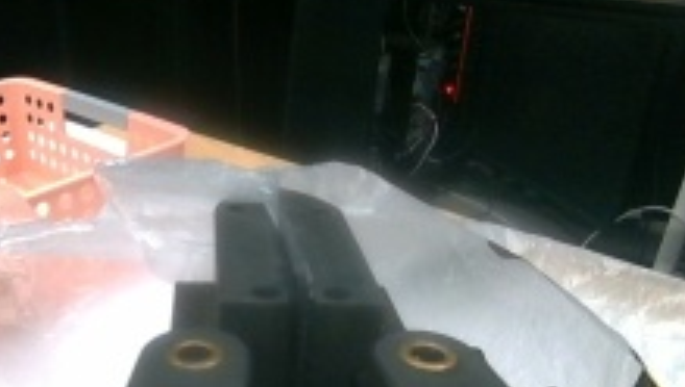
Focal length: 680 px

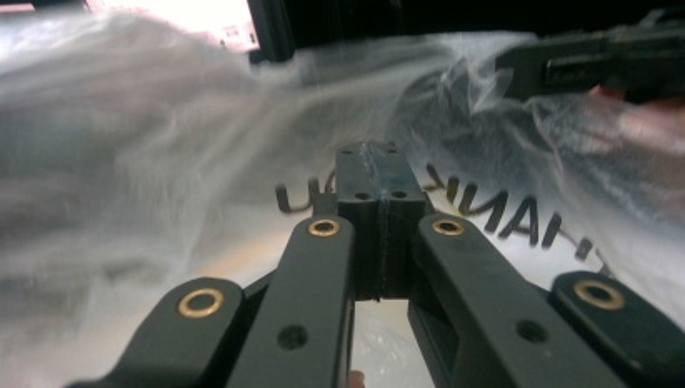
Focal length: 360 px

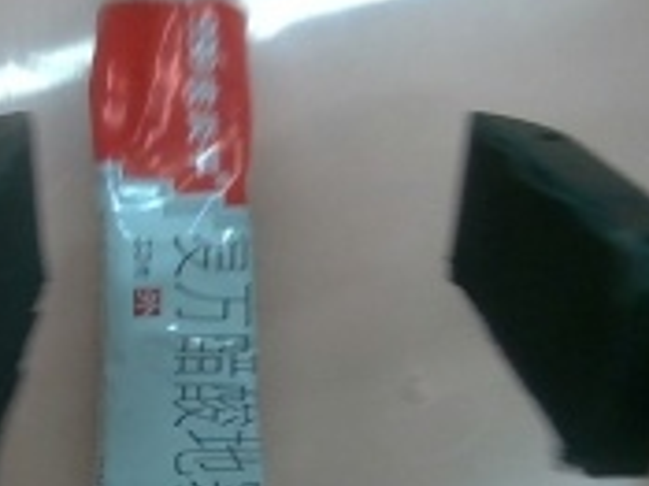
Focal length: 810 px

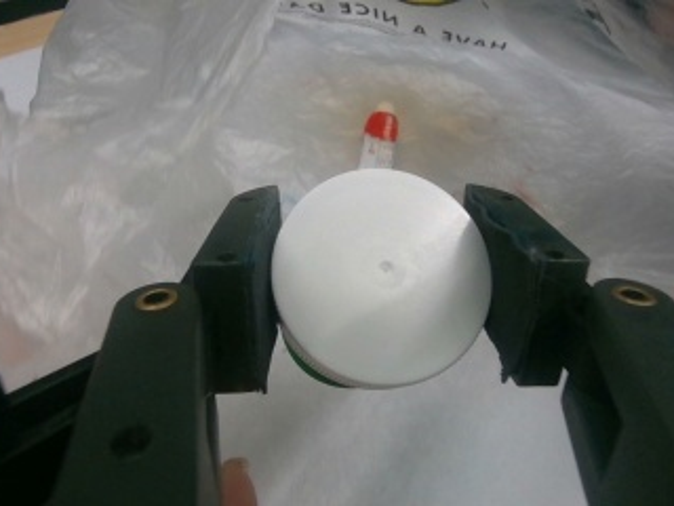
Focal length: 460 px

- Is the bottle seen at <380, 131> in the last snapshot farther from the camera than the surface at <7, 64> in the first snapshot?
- No
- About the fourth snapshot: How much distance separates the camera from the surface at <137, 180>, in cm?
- 28 cm
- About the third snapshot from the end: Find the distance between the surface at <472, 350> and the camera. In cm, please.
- 5 cm
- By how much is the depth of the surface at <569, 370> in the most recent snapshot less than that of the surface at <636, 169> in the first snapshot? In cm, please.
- 162 cm
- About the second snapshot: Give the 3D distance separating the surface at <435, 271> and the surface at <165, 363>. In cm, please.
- 5 cm
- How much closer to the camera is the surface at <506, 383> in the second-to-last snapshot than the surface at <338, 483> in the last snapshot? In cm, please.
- 5 cm
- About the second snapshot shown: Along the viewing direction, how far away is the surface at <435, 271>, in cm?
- 7 cm
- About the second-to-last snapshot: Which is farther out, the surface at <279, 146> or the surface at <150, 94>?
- The surface at <279, 146>
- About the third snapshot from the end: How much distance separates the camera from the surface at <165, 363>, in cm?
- 5 cm
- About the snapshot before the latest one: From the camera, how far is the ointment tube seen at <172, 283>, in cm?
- 10 cm
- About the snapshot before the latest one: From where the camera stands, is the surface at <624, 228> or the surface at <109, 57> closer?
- The surface at <624, 228>
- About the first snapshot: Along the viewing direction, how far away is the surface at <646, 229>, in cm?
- 170 cm
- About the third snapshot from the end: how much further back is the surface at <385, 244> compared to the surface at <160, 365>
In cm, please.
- 4 cm
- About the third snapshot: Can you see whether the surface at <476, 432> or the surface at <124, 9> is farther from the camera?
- The surface at <476, 432>
